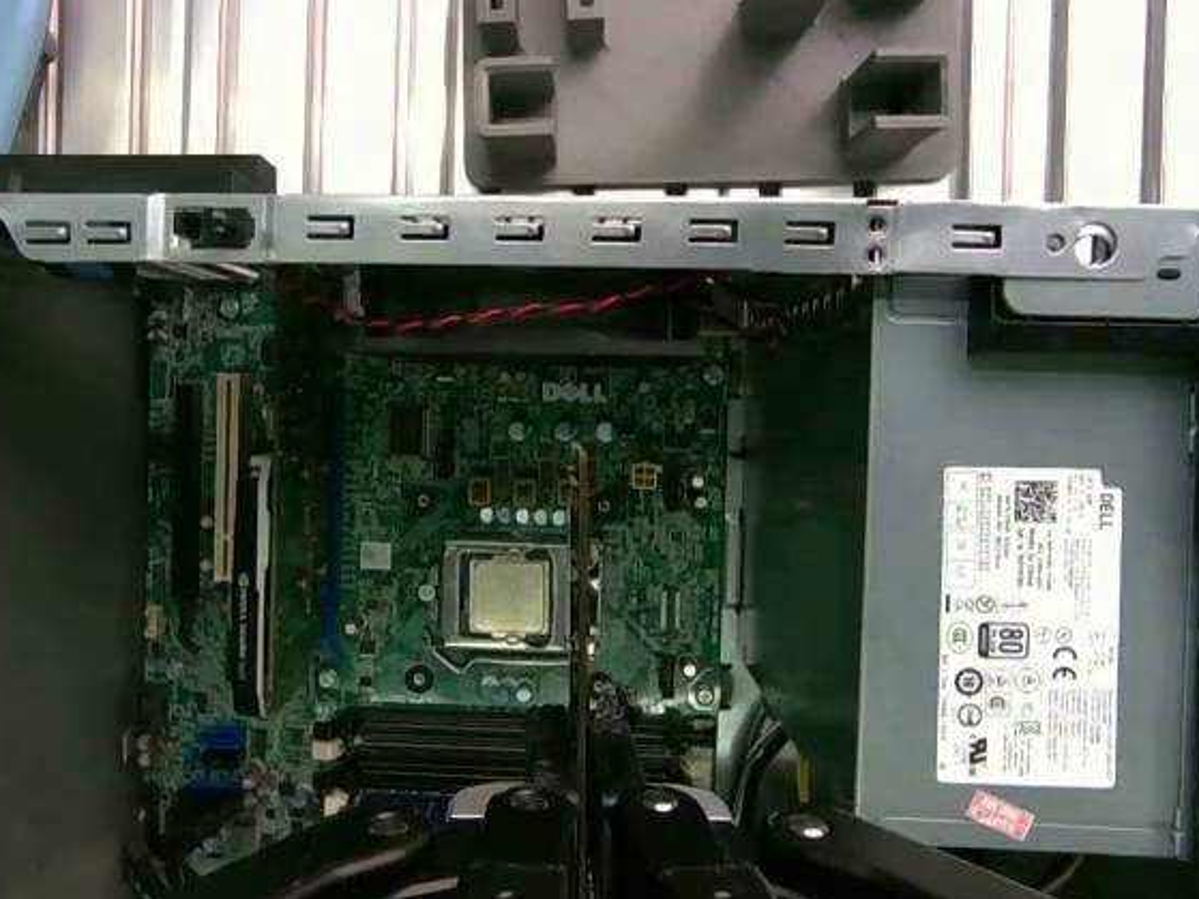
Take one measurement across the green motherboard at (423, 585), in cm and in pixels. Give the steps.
Actual span ≈ 24.2 cm
Edges: (146, 576), (721, 595)
Apparent span = √((721 - 146)² + (595 - 576)²) = 575 px
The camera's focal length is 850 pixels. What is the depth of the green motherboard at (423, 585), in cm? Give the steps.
Depth = focal length × actual span / apparent span = 850 × 24.2 / 575 = 35.8 cm
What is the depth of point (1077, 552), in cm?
20.4
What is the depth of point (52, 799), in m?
0.29
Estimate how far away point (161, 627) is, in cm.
35.8
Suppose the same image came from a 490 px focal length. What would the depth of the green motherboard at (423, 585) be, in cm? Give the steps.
Depth = focal length × actual span / apparent span = 490 × 24.2 / 575 = 20.6 cm
